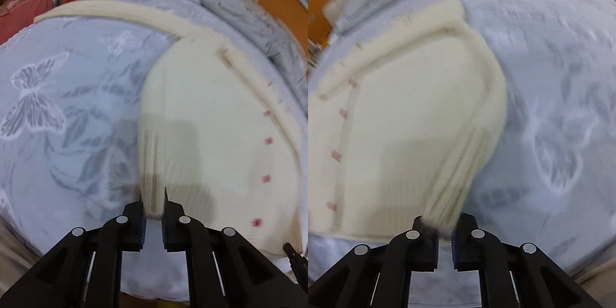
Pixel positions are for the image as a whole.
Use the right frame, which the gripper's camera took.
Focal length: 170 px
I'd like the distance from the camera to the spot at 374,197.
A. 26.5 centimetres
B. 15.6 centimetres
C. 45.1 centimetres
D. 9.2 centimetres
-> B
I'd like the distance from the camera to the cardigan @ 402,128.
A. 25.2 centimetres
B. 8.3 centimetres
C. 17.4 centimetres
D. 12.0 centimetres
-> C
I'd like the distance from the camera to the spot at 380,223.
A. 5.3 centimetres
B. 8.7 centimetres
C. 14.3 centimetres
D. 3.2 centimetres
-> C
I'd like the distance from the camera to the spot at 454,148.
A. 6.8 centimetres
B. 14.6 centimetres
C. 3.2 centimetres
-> B
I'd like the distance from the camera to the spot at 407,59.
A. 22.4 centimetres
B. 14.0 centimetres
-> A
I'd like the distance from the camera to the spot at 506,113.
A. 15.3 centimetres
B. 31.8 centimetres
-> A
